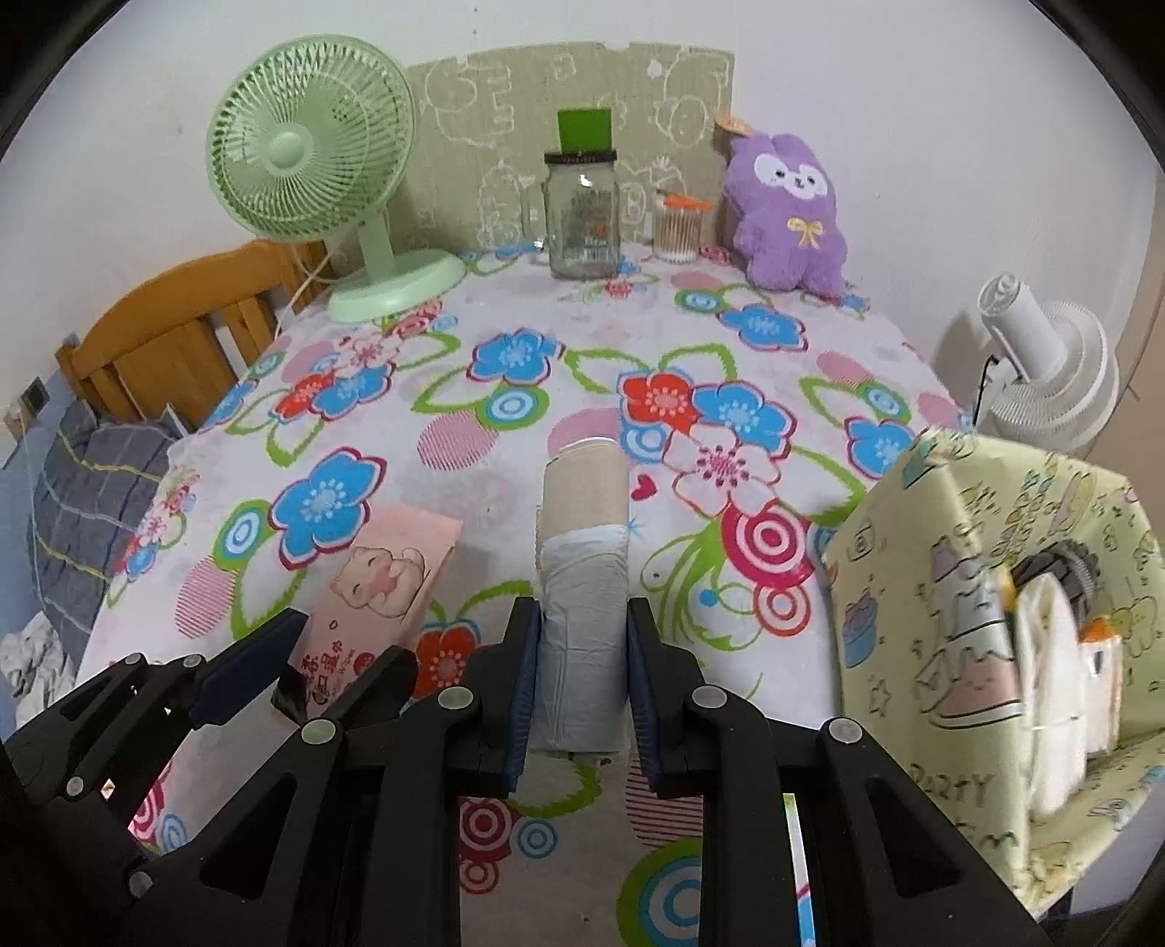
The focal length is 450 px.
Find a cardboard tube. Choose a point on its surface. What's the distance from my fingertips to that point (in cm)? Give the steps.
Where the fingertips would meet: at (582, 623), depth: about 12.9 cm
Cardboard tube: at (583, 553), depth: about 11.8 cm
Ahead = object depth - fingertip depth = 11.8 - 12.9 = -1.1 cm
Right of the fingertips: about 0.0 cm
Down from the fingertips: about -2.2 cm
Total distance = sqrt(ahead^2 + right^2 + down^2) = sqrt((-1.1)^2 + 0.0^2 + (-2.2)^2) = 2.5 cm
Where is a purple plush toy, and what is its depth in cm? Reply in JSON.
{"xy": [789, 217], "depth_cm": 36.3}
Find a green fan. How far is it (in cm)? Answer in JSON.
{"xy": [321, 160], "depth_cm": 24.7}
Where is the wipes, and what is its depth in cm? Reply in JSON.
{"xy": [384, 575], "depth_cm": 13.8}
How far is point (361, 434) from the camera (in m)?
0.287
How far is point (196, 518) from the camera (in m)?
0.244
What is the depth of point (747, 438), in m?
0.262
